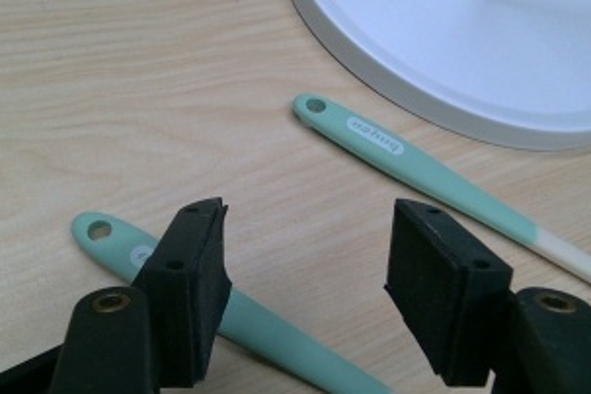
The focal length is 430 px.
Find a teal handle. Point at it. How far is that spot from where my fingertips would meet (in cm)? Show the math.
Where the fingertips would meet: pixel (318, 241), depth ~ 11.2 cm
Teal handle: pixel (359, 135), depth ~ 16.2 cm
Forward = object depth - fingertip depth = 16.2 - 11.2 = 5.0 cm
Right of the fingertips ~ 2.0 cm
Down from the fingertips ~ -4.0 cm
Straight-line distance = sqrt(forward**2 + right**2 + down**2) = sqrt(5.0**2 + 2.0**2 + (-4.0)**2) = 6.7 cm
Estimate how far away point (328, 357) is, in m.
0.12
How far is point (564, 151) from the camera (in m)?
0.19
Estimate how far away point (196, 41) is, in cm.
18.0
